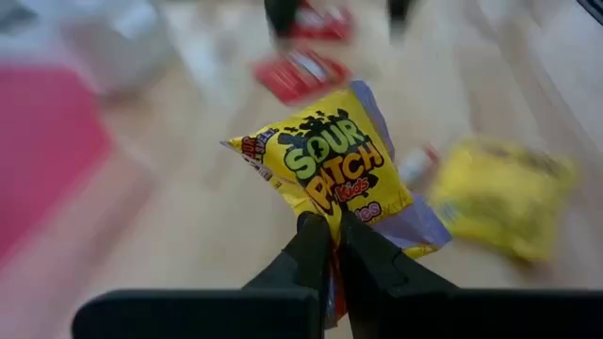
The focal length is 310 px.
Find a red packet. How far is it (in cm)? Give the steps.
Location: (298, 74)
Opposite edges: (267, 88), (333, 60)
Span in pixels = √((333 − 267)² + (88 − 60)²) = 72 px
Real span ≈ 7.3 cm
Distance = focal length × real span ÷ span in pixels = 310 × 7.3 ÷ 72 = 31.4 cm
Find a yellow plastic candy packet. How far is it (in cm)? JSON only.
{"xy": [503, 184], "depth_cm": 16.6}
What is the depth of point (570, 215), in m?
0.166
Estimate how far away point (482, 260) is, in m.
0.156
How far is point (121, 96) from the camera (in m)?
0.318
